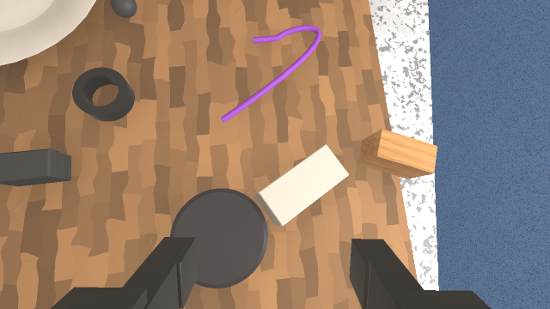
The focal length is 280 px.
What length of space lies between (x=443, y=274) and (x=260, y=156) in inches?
28.24

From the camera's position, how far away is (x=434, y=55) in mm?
888

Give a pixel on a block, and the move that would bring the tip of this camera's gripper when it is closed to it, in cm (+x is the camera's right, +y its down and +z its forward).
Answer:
(398, 154), offset (12.1, -5.1, 13.3)

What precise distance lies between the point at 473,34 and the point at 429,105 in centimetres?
58.6

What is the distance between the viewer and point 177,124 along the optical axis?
0.953 ft

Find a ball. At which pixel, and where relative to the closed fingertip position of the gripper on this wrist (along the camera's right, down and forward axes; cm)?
(124, 8), offset (-15.7, -20.5, 15.2)

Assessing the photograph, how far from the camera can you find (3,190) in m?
0.255

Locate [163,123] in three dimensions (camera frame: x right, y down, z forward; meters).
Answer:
(-0.116, -0.033, 0.289)

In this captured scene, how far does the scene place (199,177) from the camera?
0.282m

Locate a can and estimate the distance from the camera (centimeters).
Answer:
[223,235], 24.0 centimeters

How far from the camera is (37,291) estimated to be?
242 mm

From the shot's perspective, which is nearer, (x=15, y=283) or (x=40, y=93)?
(x=15, y=283)

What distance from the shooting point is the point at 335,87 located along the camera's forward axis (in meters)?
0.326

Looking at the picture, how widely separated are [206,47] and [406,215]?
11.47 inches

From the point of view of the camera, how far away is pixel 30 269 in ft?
0.802

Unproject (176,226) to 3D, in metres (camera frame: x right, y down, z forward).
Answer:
(-0.084, 0.061, 0.236)

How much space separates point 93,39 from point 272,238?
286mm

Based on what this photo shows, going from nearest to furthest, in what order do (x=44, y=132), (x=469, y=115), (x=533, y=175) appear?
(x=44, y=132) → (x=533, y=175) → (x=469, y=115)

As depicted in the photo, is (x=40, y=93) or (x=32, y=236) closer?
(x=32, y=236)

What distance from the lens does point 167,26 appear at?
31.3 centimetres

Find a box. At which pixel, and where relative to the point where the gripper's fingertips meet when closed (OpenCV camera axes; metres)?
(301, 185), offset (0.024, -0.024, 0.106)
